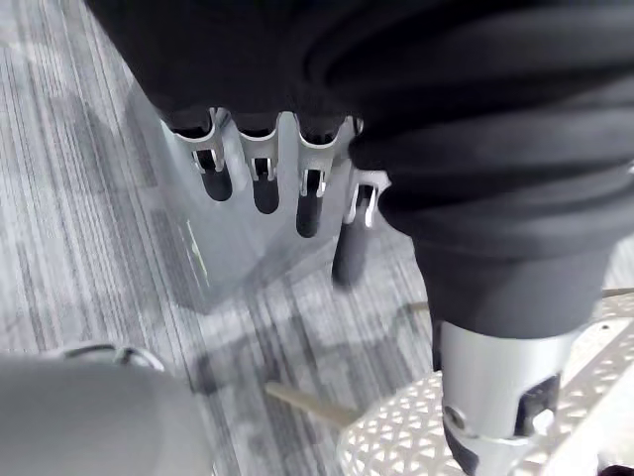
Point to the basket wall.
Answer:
(396,436)

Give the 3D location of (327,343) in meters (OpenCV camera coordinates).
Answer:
(0.006, 0.196, 0.610)

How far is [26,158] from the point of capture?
50.7 cm

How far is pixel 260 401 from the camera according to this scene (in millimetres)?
533

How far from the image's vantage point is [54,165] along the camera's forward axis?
52.0 centimetres

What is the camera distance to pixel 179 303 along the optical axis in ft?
1.738

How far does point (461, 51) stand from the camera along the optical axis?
0.045m

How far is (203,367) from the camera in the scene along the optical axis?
1.692 ft

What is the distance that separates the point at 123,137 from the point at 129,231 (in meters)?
0.192

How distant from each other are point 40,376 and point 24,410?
0.051 ft

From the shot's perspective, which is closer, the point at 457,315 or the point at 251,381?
the point at 457,315

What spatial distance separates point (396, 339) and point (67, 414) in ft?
2.178

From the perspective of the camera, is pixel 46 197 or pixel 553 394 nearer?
pixel 553 394

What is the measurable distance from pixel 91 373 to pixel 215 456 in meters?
0.514

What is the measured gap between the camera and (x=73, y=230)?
50.4cm

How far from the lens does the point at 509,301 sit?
0.058 meters

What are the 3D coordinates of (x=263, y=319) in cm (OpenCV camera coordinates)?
(-11.8, 13.8, 57.4)
